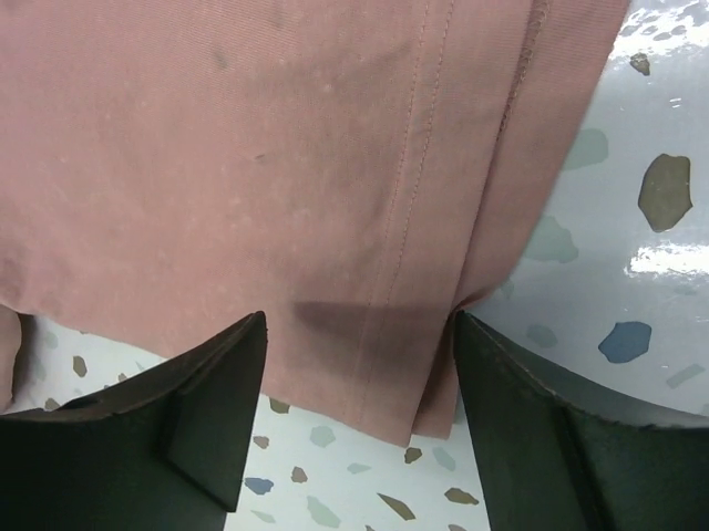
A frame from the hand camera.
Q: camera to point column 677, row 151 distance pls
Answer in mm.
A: 112
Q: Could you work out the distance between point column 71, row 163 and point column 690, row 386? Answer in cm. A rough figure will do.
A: 25
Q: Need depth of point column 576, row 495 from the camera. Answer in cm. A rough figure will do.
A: 6
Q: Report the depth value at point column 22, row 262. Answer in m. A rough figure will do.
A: 0.21
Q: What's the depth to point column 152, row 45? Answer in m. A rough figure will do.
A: 0.16
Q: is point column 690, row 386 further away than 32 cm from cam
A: No.
